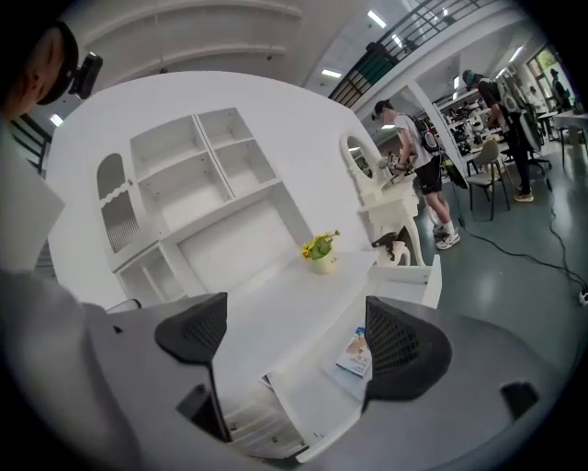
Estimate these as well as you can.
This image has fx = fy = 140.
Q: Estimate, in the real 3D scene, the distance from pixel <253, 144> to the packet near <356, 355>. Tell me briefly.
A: roughly 43.3 in
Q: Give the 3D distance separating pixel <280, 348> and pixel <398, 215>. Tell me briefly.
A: Best guess: 50.1 in.
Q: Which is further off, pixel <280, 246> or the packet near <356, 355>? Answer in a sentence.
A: Pixel <280, 246> is the more distant one.
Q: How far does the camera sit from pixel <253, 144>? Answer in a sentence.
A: I'd say 30.7 in.
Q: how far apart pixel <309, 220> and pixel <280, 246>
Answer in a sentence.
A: They're about 12.0 in apart.
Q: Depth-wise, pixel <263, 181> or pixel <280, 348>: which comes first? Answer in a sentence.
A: The closer one is pixel <280, 348>.
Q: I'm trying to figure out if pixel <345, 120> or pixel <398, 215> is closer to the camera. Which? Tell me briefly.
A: Going with pixel <398, 215>.
